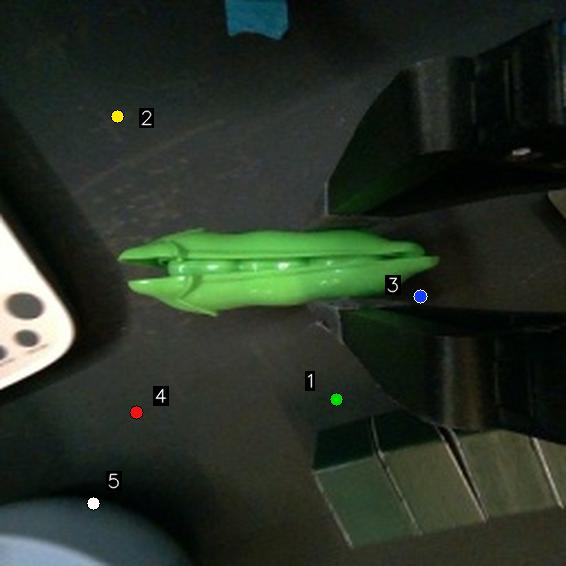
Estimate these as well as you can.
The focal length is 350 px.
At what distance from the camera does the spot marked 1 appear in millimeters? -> 175 mm
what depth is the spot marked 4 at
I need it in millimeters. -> 184 mm
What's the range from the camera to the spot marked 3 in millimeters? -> 171 mm
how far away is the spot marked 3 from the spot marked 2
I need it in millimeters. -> 150 mm
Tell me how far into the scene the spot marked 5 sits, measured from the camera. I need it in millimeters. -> 167 mm
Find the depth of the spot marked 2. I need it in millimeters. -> 182 mm
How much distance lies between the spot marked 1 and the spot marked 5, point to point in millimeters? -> 102 mm
